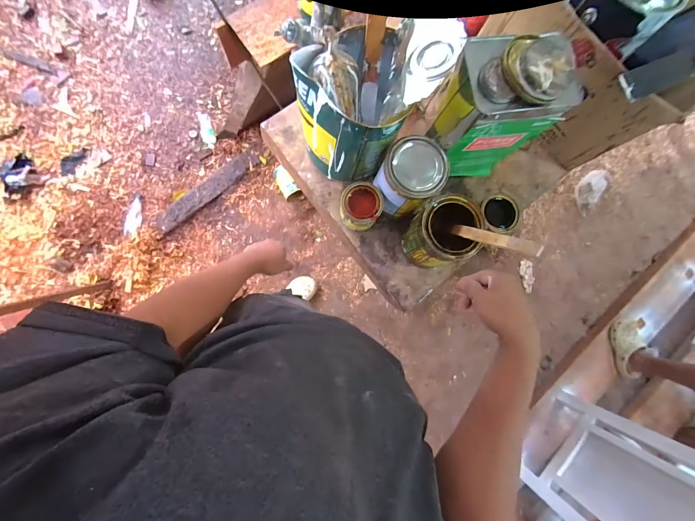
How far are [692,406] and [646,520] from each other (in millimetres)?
665

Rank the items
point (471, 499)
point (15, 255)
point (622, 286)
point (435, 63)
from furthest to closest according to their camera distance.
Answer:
point (622, 286)
point (15, 255)
point (435, 63)
point (471, 499)

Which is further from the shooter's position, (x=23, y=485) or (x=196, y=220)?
(x=196, y=220)

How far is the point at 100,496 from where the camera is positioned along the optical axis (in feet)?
0.385

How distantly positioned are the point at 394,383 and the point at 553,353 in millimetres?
1450

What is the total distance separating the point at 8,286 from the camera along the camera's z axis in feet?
4.073

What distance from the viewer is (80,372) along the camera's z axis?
0.601ft

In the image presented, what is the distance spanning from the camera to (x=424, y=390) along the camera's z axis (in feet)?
4.427

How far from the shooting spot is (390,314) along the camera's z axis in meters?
1.344

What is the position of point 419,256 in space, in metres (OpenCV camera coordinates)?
(0.128, -0.007, 0.558)

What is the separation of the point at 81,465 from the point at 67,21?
2005 mm

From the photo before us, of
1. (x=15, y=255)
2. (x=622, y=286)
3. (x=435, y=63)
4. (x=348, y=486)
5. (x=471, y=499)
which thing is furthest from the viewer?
(x=622, y=286)

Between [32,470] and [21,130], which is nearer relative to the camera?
[32,470]

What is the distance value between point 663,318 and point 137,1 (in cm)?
270.0

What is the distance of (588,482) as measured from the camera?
1089mm

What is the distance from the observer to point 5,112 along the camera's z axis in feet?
4.321

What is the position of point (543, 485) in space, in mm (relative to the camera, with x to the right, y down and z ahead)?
(696, 802, 1118)

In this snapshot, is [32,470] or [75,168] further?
[75,168]

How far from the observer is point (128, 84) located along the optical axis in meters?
1.396

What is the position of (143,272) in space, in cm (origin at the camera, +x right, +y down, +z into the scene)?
(-79.0, 4.8, 121.4)

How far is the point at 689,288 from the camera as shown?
4.577 ft

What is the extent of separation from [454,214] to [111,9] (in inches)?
71.43

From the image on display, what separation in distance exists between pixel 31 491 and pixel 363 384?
0.225 metres
